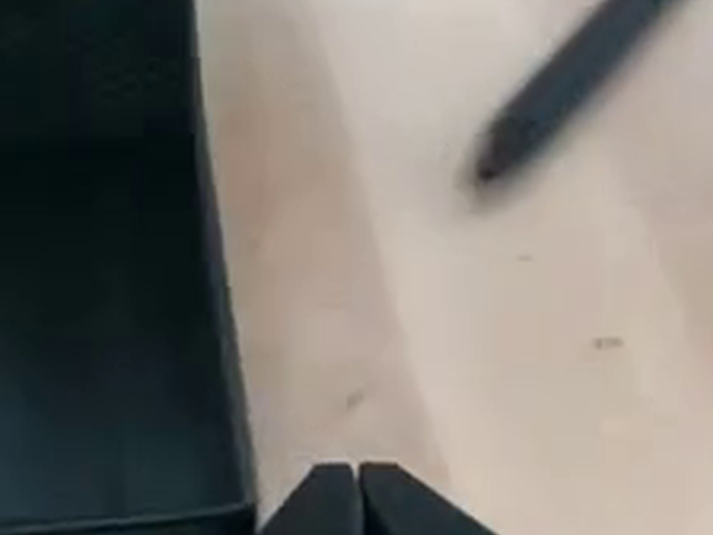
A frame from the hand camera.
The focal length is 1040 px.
The point at column 663, row 36 appears at a camera distance of 0.217m.
The point at column 692, row 81 appears at a camera distance of 0.208m.
The point at column 514, row 7 appears at a camera distance of 0.219m.
The point at column 303, row 116 appears at a camera distance of 0.192m.
The point at column 119, row 93 appears at a camera distance of 0.174m.
